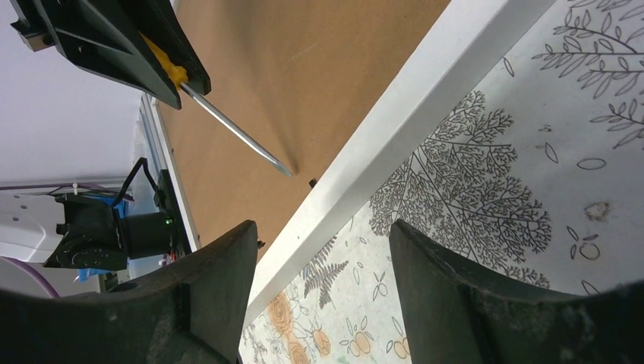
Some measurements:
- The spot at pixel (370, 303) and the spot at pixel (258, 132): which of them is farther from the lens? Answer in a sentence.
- Between the spot at pixel (370, 303) and the spot at pixel (258, 132), the one lying at greater depth is the spot at pixel (258, 132).
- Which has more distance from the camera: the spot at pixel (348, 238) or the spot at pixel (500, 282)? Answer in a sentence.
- Of the spot at pixel (500, 282) and the spot at pixel (348, 238), the one farther from the camera is the spot at pixel (348, 238).
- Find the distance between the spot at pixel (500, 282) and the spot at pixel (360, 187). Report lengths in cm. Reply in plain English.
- Straight-line distance, the spot at pixel (500, 282) to the spot at pixel (360, 187): 9.9 centimeters.
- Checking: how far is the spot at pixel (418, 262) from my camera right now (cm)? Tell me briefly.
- The spot at pixel (418, 262) sits 9.8 centimeters from the camera.
